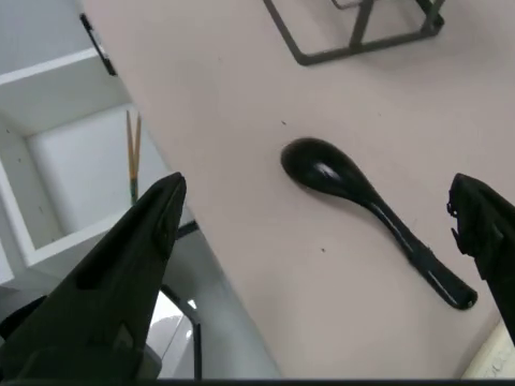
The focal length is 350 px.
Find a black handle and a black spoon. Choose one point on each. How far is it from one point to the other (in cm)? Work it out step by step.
Black handle: at (452, 288), depth ≈ 23.3 cm
Black spoon: at (321, 167), depth ≈ 23.9 cm
Gap in the image plane ≈ 12.0 cm
Depth gap = 23.9 - 23.3 = 0.6 cm
Straight-line distance = sqrt(gap in the image plane^2 + depth gap^2) = sqrt(12.0^2 + 0.6^2) = 12.0 cm
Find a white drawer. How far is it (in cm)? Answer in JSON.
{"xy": [46, 108], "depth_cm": 64.3}
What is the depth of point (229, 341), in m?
0.891
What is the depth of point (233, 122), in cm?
26.7
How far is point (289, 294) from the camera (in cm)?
22.5
